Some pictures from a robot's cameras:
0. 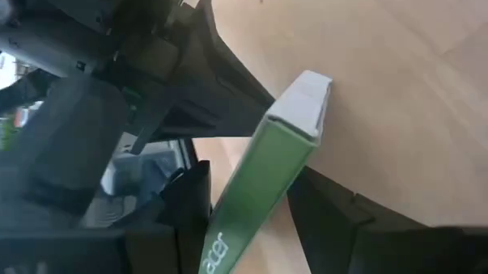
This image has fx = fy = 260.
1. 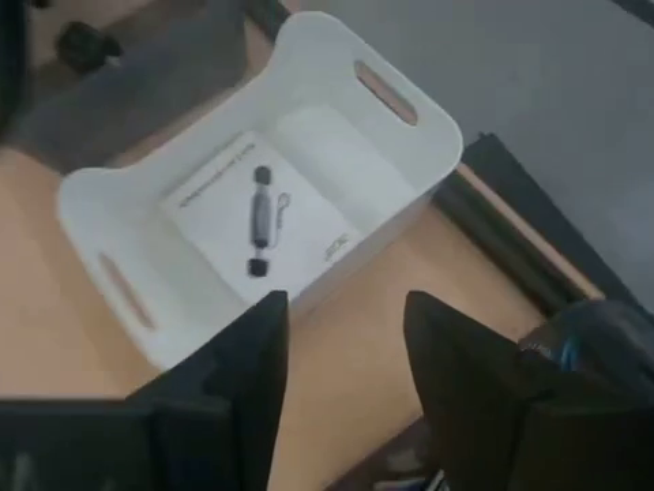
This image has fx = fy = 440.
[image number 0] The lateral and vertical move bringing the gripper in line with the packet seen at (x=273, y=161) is 0 inches right and 1 inch up.
